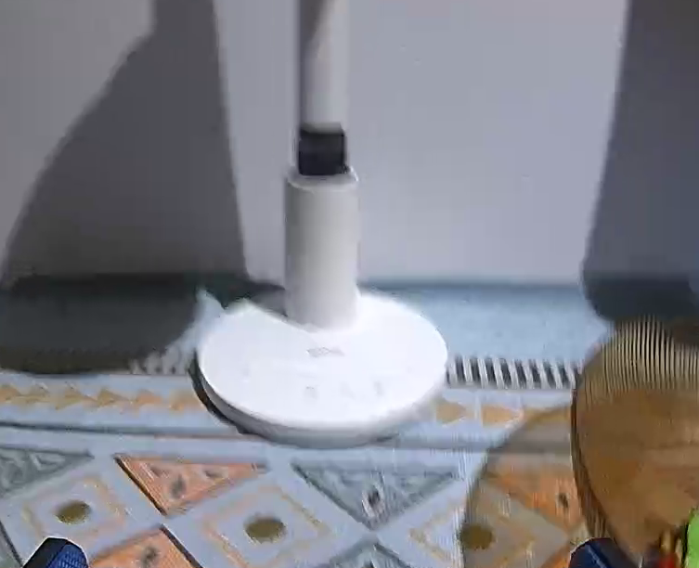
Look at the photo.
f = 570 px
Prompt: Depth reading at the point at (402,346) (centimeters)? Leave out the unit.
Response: 36.1

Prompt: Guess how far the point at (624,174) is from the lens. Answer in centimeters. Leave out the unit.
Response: 40.4

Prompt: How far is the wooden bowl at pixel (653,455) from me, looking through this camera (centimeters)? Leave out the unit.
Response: 28.1

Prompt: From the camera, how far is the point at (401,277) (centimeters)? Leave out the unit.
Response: 44.8

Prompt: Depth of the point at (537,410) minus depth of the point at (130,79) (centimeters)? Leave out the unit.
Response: -5.3

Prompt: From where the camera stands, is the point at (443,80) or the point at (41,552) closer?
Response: point at (41,552)

